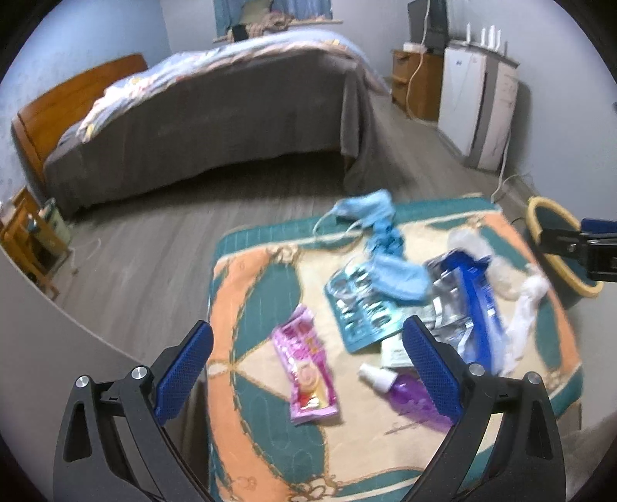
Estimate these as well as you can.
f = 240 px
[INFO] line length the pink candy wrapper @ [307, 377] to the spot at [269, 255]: 175 millimeters
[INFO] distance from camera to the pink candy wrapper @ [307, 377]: 208 millimeters
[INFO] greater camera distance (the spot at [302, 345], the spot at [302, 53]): The spot at [302, 53]
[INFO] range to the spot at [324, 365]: 216 millimeters
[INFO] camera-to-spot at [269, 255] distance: 326 millimeters
